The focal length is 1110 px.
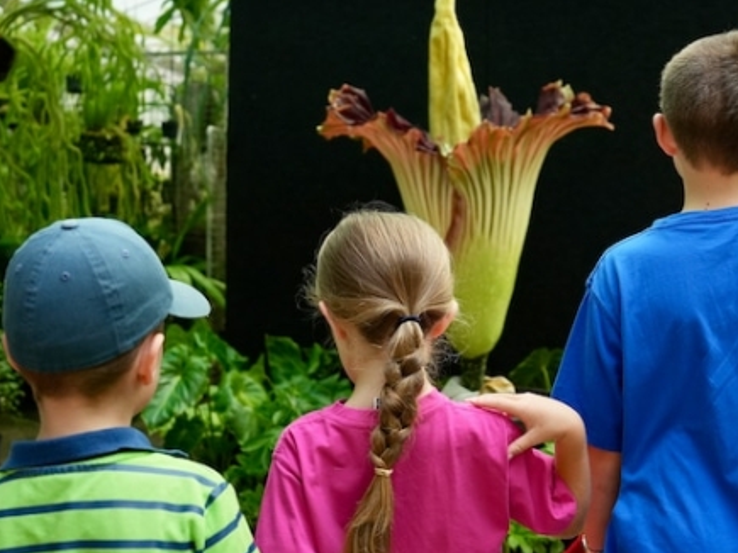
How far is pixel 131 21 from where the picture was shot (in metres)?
4.91

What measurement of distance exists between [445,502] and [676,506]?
216mm

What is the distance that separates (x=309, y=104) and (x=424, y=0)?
0.46 m

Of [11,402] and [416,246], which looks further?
[11,402]

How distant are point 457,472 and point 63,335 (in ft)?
1.31

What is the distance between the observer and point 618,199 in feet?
10.5

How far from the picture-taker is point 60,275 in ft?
2.94

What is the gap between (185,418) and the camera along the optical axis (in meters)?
2.63

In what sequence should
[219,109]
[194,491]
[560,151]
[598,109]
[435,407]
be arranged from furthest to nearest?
[219,109] → [560,151] → [598,109] → [435,407] → [194,491]

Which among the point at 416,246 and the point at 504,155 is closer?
the point at 416,246

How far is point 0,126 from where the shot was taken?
457 cm

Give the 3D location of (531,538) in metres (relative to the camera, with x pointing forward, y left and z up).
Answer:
(2.39, -0.35, -0.56)

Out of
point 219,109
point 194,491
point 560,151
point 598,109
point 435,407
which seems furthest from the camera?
point 219,109

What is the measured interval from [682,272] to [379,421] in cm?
34

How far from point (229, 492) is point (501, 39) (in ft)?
8.20

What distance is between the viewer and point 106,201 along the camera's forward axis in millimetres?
5108

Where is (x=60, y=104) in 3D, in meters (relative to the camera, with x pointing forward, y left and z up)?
(4.64, 1.30, 0.72)

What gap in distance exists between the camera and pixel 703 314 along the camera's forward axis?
107 cm

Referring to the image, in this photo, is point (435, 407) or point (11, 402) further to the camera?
point (11, 402)

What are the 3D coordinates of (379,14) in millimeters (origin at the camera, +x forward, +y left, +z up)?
(3273, -30, 782)

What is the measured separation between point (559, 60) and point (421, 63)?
40 cm

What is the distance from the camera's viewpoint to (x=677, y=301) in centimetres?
108

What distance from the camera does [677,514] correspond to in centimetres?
104
